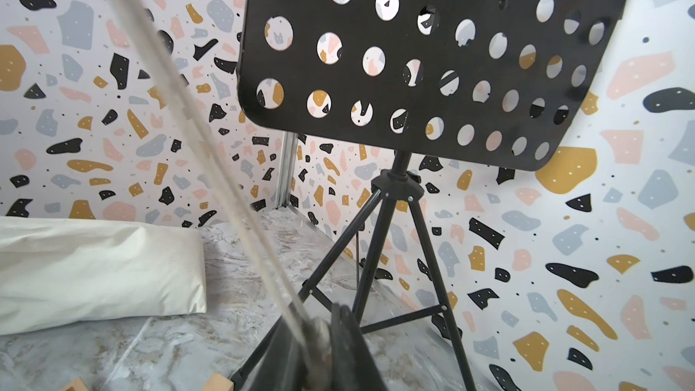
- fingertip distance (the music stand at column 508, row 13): 31 centimeters
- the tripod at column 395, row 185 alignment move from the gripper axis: right 9 centimeters and down 7 centimeters
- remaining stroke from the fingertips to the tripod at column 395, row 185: 21 centimeters
